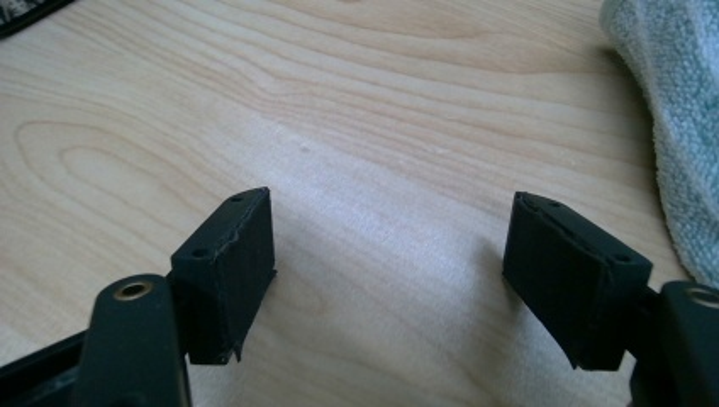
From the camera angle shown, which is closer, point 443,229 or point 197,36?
point 443,229

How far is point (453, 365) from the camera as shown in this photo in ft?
0.302

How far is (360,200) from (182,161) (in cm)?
6.0

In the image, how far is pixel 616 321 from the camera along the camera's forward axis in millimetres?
64

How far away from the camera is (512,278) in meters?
0.099

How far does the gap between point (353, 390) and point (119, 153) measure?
0.346 ft

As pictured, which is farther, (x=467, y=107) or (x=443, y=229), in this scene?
(x=467, y=107)

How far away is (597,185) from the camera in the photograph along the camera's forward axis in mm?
118

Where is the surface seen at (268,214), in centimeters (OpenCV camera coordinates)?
(-2.1, 0.3, 8.8)

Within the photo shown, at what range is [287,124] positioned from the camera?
0.128 meters

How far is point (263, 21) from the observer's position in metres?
0.155

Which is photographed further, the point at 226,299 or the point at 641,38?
the point at 641,38

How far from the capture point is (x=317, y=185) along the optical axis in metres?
0.117

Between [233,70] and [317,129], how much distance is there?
45mm

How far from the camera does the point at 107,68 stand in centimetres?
14.1

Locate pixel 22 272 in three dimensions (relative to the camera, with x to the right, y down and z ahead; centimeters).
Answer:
(-9.4, 1.9, 10.3)

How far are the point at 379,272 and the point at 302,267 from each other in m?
0.022

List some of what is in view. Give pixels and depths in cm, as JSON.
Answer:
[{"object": "cloth", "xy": [679, 128], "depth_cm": 10.1}]
